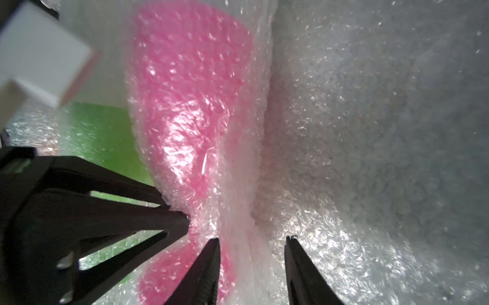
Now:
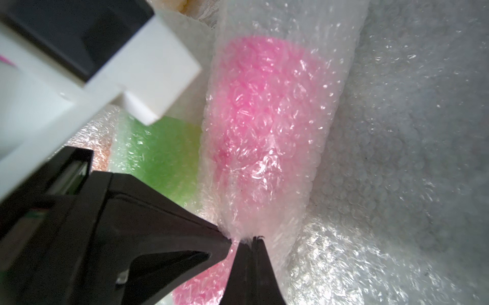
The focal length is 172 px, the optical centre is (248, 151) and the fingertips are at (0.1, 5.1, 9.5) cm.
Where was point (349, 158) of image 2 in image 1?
[293, 127]
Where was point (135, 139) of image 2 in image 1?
[74, 132]
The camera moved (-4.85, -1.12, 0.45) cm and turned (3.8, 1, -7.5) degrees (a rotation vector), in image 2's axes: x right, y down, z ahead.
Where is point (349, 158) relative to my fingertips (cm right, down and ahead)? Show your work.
In image 1: (293, 127)
Lens distortion: small
Corrected for the turn = (293, 127) rotated by (-3.8, -1, 7.5) degrees = (292, 144)
Disparity in x = 292 - 349 = -57 px
Pixels from centre = 292 - 248 = 44 px
Depth = (focal length * move right - pixels from centre * move ahead) / disparity = (172 * (-4.85) - 44 * 0.45) / (-57) = (-834.2 - 19.8) / (-57) = -854 / (-57) = 15.0 cm
Right of the camera = (x - centre x) * depth / focal length = (349 - 248) * 15.0 / 172 = 8.8 cm
Down from the camera = (y - centre y) * depth / focal length = (158 - 151) * 15.0 / 172 = 0.6 cm
Offset = (right, down, depth) - fingertips = (8.8, 0.6, 15.0) - (0.1, 5.1, 9.5) = (8.7, -4.5, 5.5) cm
If I closed now, would that point be between the fingertips? no
